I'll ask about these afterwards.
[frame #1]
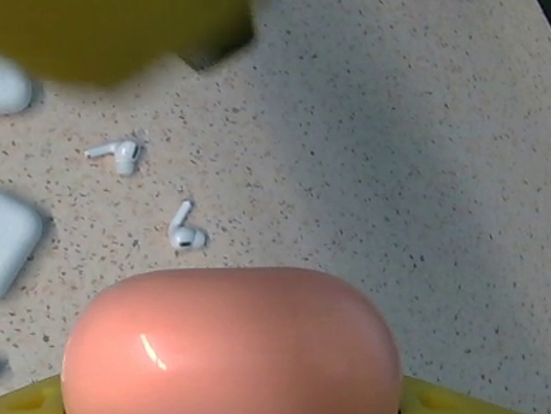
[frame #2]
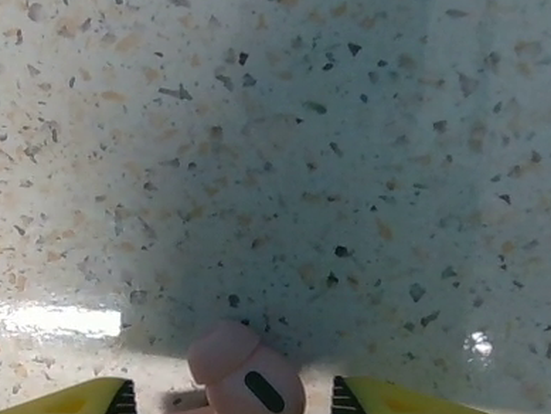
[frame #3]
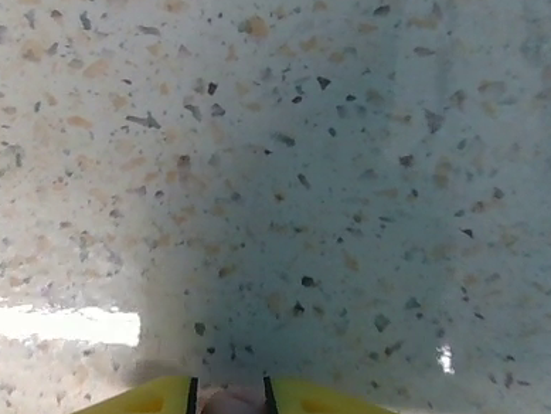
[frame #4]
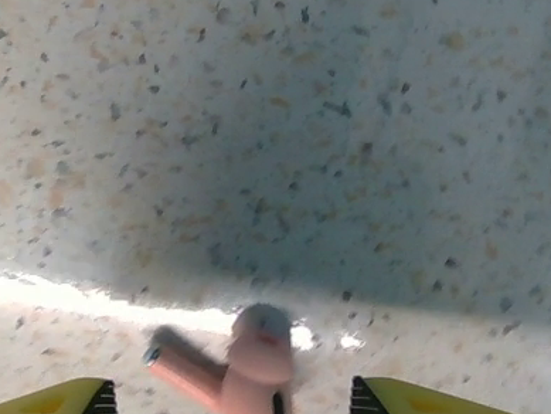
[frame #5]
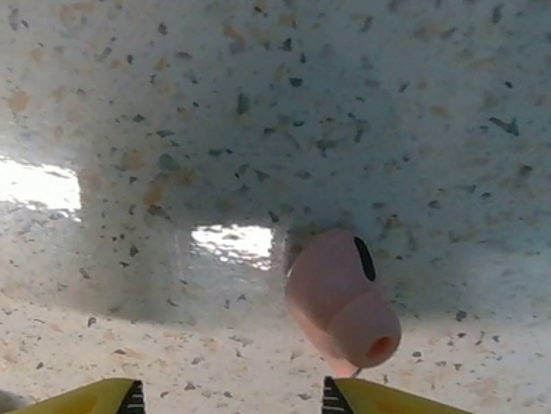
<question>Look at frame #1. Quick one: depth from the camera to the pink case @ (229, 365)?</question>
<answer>0.061 meters</answer>
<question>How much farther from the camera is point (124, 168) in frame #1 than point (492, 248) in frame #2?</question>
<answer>0.243 meters</answer>
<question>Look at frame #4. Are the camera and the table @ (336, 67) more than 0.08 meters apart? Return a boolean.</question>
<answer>True</answer>
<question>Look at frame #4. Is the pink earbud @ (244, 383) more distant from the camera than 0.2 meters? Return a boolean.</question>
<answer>False</answer>
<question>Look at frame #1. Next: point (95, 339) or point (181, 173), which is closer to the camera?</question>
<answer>Point (95, 339)</answer>
